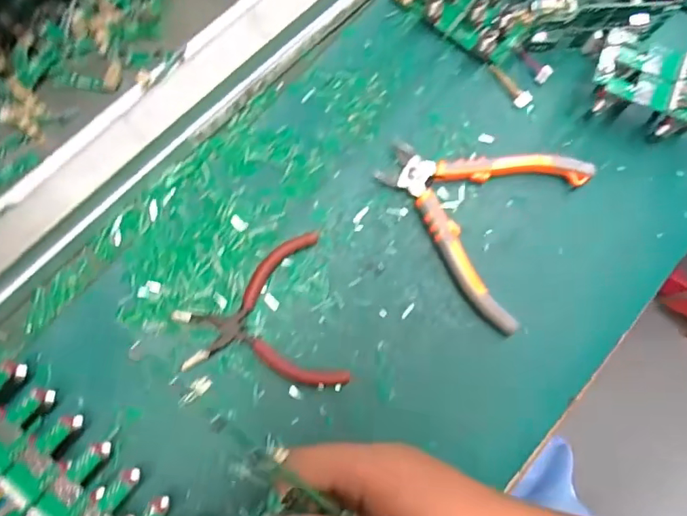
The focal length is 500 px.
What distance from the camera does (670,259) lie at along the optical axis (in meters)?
0.371

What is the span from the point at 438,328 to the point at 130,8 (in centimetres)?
32.9

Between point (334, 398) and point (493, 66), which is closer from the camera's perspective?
point (334, 398)

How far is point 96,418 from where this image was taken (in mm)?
339

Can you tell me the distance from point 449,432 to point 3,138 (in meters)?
0.374

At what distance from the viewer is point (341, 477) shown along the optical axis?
240 mm

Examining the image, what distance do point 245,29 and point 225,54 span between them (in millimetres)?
25

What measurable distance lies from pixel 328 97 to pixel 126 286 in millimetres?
204

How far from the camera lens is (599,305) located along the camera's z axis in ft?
1.183

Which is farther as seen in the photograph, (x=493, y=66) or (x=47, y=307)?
(x=493, y=66)

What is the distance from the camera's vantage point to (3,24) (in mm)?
361

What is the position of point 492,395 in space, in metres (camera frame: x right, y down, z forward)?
(0.103, 0.095, 0.347)

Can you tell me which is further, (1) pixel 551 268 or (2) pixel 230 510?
(1) pixel 551 268

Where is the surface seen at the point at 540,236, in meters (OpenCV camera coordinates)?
(0.146, -0.016, 0.371)

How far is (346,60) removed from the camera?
0.395m

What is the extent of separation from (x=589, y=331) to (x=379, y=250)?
0.522 ft

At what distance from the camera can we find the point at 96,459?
299 millimetres

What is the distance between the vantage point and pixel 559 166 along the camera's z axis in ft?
1.200

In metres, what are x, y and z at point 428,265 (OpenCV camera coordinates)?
(0.062, 0.005, 0.365)

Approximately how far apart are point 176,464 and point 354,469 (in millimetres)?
159

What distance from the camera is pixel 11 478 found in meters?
0.293
